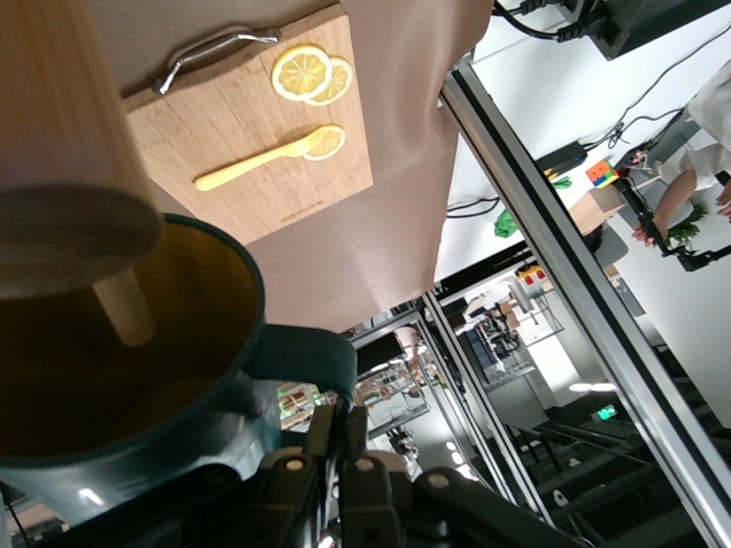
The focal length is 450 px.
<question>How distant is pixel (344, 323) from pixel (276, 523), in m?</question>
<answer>Close to 1.542 m.</answer>
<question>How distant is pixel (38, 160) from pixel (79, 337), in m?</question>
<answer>Close to 0.113 m.</answer>
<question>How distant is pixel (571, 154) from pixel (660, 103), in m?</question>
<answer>Close to 0.252 m.</answer>
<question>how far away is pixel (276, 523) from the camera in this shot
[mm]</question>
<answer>About 88 mm.</answer>
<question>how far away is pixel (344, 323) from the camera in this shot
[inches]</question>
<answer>It's roughly 63.9 in from the lens.</answer>
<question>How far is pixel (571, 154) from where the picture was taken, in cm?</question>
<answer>The depth is 101.4 cm.</answer>
